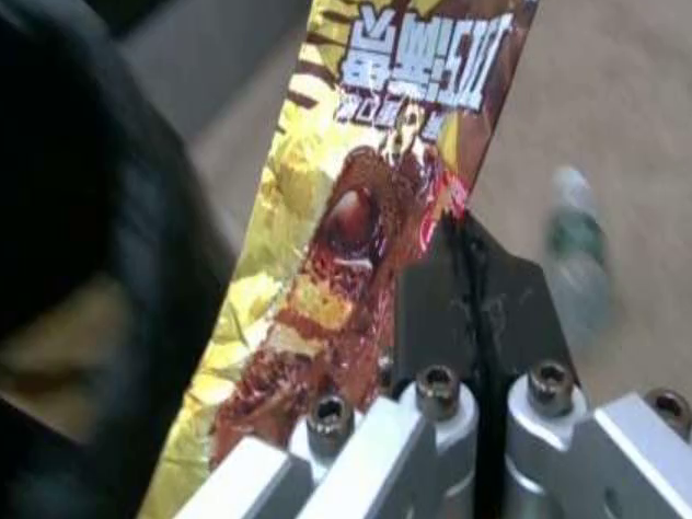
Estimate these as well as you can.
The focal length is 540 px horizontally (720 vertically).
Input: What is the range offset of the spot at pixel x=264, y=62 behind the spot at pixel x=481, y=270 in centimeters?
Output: 113.8 cm
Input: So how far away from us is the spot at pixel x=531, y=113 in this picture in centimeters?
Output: 70.3 cm
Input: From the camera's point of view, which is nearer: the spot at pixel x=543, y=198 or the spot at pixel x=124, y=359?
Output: the spot at pixel x=124, y=359
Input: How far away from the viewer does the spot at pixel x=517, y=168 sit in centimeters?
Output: 64.3 cm
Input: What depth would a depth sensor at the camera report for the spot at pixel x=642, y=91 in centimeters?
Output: 63.2 cm
